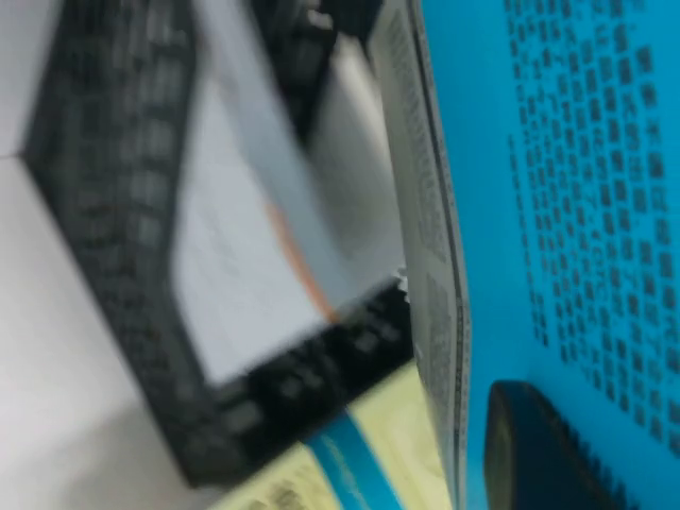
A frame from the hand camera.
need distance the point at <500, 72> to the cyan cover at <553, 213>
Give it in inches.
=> 1.0
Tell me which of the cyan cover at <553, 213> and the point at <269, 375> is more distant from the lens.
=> point at <269, 375>
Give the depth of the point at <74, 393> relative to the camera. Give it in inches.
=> 17.1
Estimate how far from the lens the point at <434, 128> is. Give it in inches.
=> 5.7
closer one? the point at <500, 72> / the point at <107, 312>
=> point at <500, 72>
